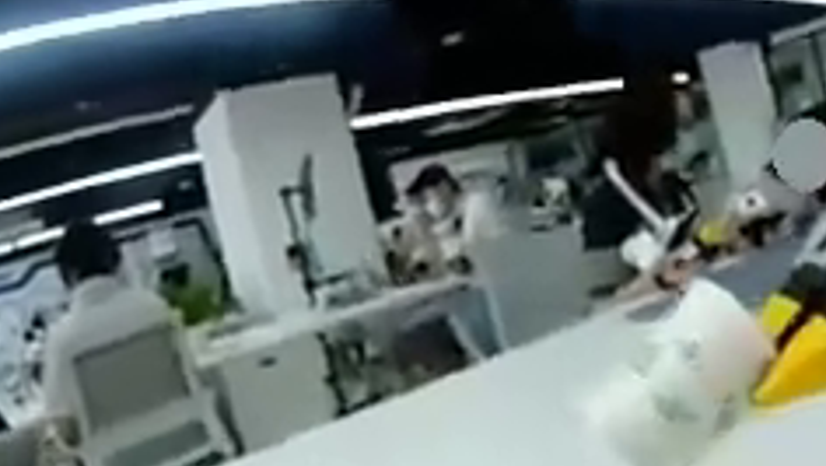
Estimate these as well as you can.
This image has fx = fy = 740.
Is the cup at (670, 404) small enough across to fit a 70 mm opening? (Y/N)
Y
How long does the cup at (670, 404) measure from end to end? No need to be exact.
87 mm
